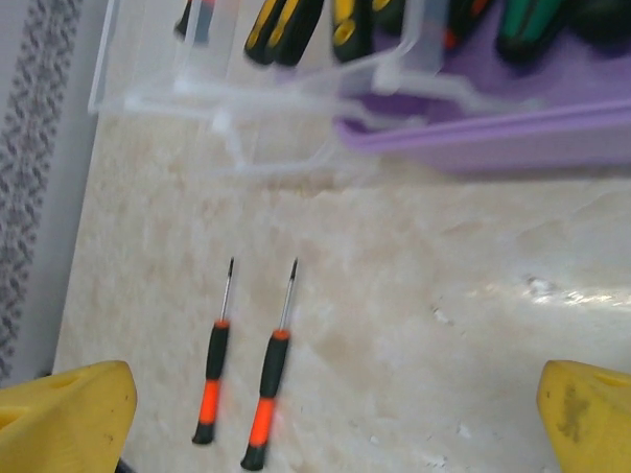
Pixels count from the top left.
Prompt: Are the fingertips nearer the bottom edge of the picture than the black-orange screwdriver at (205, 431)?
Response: no

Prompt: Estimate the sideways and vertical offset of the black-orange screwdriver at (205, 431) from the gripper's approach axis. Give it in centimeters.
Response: left by 10.0 cm; down by 20.7 cm

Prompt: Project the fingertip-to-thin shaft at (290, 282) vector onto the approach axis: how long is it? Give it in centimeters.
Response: approx. 17.3 cm

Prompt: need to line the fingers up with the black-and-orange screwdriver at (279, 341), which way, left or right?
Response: left

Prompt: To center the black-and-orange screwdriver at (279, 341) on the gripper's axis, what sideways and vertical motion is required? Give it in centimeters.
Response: left by 3.7 cm; down by 11.8 cm

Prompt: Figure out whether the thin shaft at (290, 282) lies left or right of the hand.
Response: left

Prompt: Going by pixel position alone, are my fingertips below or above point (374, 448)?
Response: above

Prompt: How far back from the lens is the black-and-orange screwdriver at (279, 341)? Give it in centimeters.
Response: approx. 27.7 cm

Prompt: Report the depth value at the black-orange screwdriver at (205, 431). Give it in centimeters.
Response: approx. 31.4 cm

